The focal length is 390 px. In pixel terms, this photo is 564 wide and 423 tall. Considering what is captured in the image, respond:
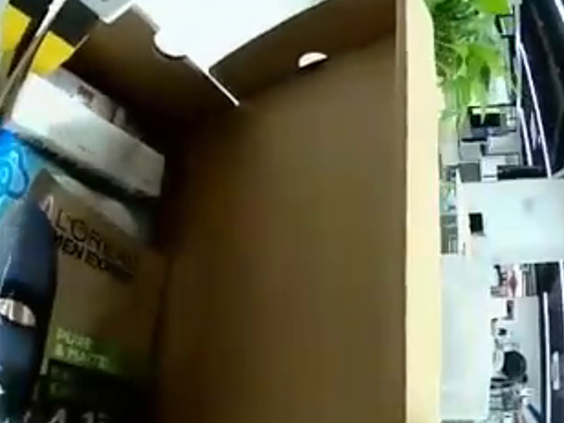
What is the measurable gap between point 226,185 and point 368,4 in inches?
5.28

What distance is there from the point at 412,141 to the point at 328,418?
0.116 meters

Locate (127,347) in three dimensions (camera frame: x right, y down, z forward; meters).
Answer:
(-0.102, 0.078, 0.219)

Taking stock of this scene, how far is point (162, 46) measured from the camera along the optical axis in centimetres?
23.4

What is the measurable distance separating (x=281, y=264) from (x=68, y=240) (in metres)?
0.127

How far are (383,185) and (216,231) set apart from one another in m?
0.109

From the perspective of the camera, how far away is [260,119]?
0.241 metres

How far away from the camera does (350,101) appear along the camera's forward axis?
0.195m

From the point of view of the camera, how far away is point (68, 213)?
20.2 centimetres

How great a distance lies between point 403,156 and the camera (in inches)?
5.15

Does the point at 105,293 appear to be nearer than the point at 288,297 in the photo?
No

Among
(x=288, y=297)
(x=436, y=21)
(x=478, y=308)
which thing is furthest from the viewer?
(x=478, y=308)

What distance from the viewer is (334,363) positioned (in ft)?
0.492

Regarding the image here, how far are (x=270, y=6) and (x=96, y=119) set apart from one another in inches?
15.10

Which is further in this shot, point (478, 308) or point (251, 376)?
point (478, 308)

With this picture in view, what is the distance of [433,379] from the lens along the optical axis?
0.111 metres

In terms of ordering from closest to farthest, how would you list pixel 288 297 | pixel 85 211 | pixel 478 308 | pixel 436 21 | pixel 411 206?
pixel 411 206
pixel 288 297
pixel 85 211
pixel 436 21
pixel 478 308

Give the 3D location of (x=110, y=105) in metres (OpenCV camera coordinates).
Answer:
(-0.130, -0.078, 0.256)

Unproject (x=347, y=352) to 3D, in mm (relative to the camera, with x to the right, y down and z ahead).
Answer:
(25, 57, 148)

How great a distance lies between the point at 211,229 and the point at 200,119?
0.105m

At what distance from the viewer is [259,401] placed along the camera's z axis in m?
0.169

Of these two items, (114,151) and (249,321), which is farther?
(114,151)

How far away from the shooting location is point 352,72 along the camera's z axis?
203mm
